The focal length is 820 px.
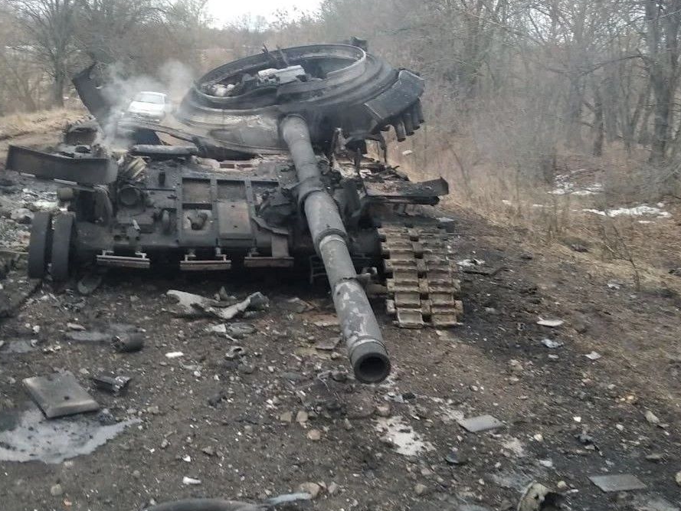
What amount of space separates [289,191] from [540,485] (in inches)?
152

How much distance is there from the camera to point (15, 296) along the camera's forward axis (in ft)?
22.5

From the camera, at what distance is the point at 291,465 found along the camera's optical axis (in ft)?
14.3

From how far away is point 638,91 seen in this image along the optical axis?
17.4 m

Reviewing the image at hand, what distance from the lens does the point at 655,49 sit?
13819mm

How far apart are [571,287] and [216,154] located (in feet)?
12.7

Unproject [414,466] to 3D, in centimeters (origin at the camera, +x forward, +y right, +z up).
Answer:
(443, 40, -113)

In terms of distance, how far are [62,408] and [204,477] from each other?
1155 mm

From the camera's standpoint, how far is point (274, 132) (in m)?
8.41

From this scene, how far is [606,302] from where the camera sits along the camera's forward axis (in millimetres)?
7670

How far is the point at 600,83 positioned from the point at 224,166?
35.3 feet

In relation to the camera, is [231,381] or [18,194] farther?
[18,194]

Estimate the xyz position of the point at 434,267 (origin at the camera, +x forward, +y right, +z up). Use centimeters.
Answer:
(707, 80, -11)

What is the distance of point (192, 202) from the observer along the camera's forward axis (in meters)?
7.41

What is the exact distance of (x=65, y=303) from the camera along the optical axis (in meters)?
6.84

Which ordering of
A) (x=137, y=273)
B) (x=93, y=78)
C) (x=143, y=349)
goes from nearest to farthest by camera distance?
(x=143, y=349)
(x=137, y=273)
(x=93, y=78)

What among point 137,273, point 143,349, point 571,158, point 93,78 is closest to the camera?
point 143,349

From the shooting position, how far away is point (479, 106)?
758 inches

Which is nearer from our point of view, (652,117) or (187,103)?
(187,103)

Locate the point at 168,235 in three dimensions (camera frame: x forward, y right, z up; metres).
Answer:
(7.15, -1.52, 0.18)

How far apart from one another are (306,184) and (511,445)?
9.59ft

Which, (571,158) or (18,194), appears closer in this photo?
(18,194)

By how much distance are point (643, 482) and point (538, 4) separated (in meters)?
14.9
